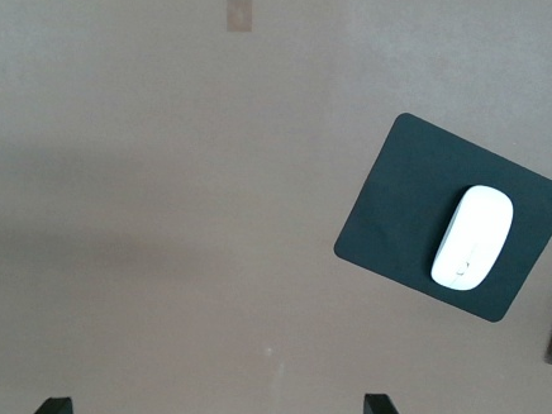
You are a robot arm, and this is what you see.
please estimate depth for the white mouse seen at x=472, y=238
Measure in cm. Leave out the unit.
50.3

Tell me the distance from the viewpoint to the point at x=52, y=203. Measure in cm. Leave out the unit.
49.6

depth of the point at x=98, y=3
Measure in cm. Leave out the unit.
46.0

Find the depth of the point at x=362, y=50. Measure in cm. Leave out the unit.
48.1

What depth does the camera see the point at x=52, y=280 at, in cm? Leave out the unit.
51.3

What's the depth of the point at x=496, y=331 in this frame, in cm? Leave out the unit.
55.1

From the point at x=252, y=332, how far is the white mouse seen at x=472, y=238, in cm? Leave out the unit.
25.0

